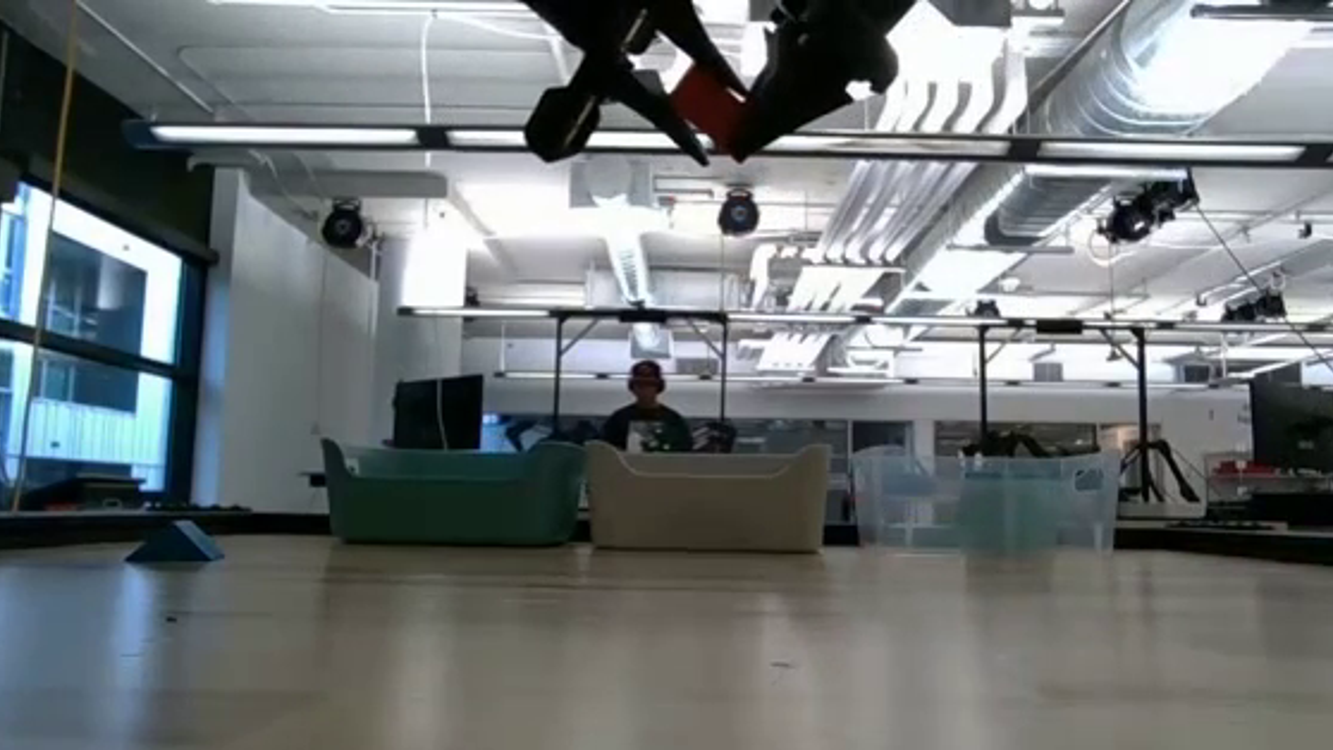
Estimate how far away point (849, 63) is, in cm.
40.1
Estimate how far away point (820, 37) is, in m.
0.394
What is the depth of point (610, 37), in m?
0.473
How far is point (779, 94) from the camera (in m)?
0.470
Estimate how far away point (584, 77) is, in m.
0.482
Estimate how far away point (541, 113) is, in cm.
49.3
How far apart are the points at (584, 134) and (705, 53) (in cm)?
11.7
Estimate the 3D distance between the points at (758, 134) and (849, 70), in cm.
9.3
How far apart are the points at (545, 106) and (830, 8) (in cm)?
19.0
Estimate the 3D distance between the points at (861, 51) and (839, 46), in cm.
1.1
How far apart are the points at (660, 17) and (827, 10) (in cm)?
11.0
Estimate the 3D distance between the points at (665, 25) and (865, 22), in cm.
12.4
